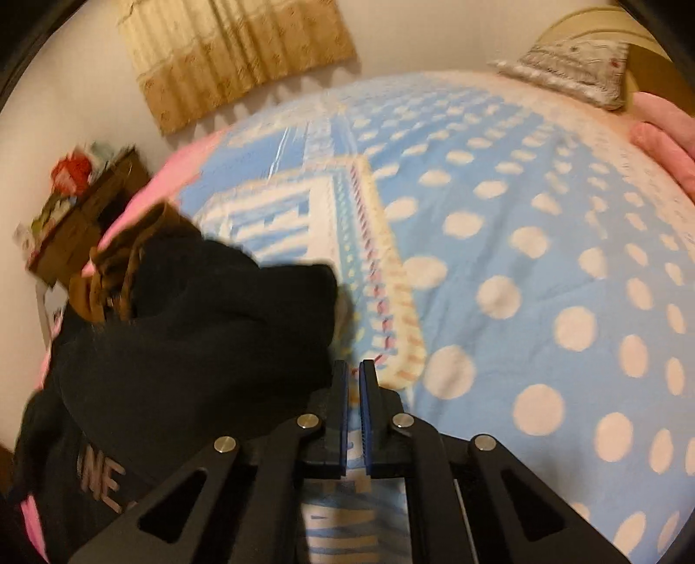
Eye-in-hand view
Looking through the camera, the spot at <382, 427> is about 81 mm away.
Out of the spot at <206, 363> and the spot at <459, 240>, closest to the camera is the spot at <206, 363>.
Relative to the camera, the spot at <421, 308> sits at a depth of 166 mm.
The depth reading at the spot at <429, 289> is 172 mm.
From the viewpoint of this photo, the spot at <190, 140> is 1405 mm away.
